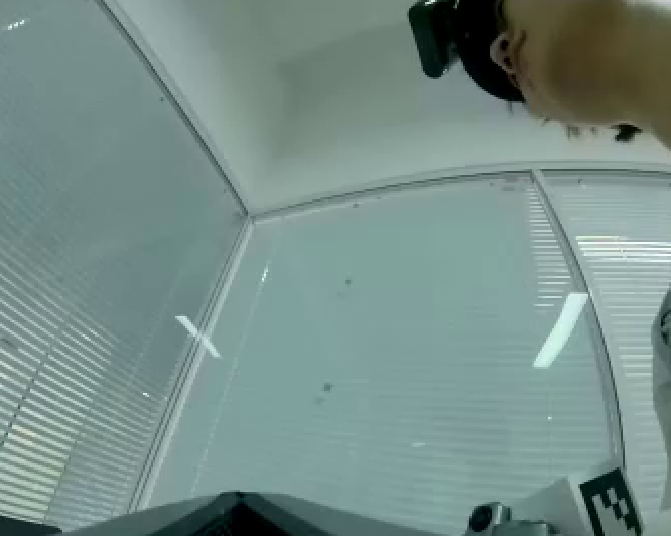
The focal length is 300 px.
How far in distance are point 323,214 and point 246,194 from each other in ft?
1.132

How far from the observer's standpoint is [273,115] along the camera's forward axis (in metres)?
1.669

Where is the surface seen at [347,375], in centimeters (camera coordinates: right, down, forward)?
(3.8, 26.3, 73.7)

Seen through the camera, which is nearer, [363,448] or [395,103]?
[363,448]

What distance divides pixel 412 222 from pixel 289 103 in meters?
1.343

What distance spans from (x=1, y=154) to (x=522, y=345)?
123.0cm

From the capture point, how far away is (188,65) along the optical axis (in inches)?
39.76

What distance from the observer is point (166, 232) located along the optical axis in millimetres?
859

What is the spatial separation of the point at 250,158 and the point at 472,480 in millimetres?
1416

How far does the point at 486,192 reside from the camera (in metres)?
1.077

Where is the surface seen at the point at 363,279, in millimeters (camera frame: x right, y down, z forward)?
(84, 32, 940)

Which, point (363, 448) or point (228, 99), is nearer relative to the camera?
point (363, 448)

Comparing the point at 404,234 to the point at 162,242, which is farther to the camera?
the point at 404,234

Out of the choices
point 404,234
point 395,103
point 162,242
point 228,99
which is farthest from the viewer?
point 395,103

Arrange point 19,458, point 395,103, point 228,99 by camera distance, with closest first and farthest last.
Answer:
point 19,458 → point 228,99 → point 395,103

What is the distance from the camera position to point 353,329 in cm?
82.7

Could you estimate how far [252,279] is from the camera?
1.066m

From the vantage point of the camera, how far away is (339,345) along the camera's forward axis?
802 mm

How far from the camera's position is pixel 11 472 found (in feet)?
0.934

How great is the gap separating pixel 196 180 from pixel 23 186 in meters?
0.609

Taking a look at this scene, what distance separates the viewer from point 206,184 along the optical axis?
1074 millimetres

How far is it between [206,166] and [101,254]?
22.86 inches

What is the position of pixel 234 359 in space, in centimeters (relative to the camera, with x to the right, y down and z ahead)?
(-29.4, 27.0, 84.4)
